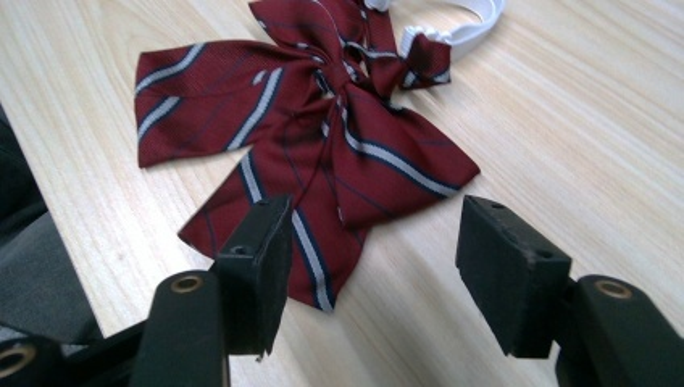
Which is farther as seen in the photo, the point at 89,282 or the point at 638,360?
the point at 89,282

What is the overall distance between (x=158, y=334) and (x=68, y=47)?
0.205 meters

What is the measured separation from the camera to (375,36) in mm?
169

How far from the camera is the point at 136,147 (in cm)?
15.9

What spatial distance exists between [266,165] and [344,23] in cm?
8.3

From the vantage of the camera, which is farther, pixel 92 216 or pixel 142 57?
pixel 142 57

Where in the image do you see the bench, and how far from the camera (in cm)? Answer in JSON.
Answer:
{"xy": [579, 137], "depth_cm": 14.7}

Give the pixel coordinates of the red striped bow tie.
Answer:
[323,137]

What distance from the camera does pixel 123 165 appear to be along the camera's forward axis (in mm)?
155

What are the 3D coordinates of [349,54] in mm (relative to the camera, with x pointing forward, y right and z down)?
(159, 4, -63)

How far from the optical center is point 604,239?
5.15 inches

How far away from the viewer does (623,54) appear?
162 mm

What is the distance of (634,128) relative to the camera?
0.147 metres

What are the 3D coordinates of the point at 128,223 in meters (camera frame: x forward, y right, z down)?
(0.144, -0.088, 0.013)

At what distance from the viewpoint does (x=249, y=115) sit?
158 millimetres

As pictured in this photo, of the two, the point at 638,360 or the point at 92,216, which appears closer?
the point at 638,360

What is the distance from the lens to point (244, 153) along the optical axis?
0.504 ft

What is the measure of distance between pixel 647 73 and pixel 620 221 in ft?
0.249

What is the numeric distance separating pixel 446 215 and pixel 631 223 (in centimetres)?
7.0
